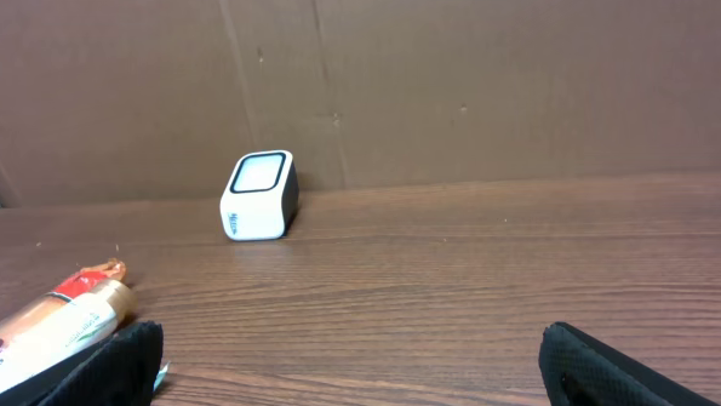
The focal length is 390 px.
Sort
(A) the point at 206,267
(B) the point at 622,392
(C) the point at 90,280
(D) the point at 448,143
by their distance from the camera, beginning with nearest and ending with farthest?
(B) the point at 622,392, (C) the point at 90,280, (A) the point at 206,267, (D) the point at 448,143

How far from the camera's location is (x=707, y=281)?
356 mm

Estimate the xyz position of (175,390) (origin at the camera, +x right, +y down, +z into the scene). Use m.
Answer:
(-0.155, 0.157, 0.322)

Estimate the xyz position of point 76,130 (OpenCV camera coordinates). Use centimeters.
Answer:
(-54.9, -14.1, 73.6)

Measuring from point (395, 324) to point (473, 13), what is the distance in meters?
0.408

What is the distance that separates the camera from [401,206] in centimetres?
57.1

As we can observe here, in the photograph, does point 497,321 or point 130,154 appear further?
point 130,154

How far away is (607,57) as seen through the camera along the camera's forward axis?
50.9 cm

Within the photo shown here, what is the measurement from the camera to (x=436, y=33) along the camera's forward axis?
53.5 centimetres

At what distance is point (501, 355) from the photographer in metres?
0.314

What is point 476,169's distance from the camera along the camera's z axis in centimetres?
60.9

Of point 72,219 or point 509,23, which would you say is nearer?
point 509,23

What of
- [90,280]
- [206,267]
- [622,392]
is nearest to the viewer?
[622,392]

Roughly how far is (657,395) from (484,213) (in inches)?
18.61

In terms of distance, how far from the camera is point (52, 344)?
337mm

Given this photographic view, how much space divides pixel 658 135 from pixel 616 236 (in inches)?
8.11

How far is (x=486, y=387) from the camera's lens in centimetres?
29.0

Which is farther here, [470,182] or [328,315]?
[470,182]

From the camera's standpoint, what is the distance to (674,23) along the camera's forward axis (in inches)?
18.87

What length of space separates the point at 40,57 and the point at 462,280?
809mm

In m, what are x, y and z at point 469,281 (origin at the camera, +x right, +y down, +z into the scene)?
(0.110, 0.080, 0.401)

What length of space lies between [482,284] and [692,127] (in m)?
0.386

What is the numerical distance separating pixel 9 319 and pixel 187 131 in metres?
0.389
